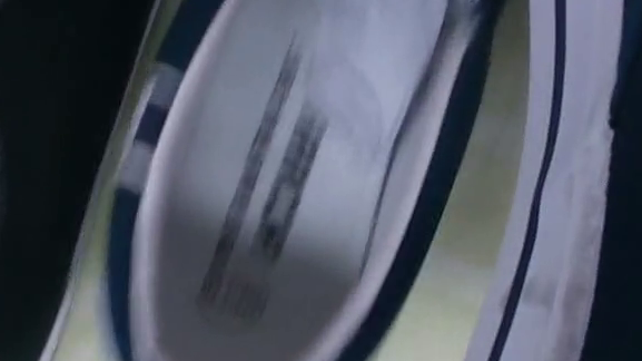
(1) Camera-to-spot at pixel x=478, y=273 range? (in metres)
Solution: Roughly 0.29 m.
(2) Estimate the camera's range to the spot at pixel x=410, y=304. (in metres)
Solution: Roughly 0.28 m.
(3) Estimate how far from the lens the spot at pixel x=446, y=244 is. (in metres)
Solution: Roughly 0.29 m.
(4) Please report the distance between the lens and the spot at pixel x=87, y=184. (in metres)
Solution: Roughly 0.24 m.
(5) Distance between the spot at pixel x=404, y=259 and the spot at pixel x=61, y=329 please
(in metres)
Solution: Roughly 0.11 m.
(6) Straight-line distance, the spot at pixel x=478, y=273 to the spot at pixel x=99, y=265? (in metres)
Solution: Roughly 0.11 m.
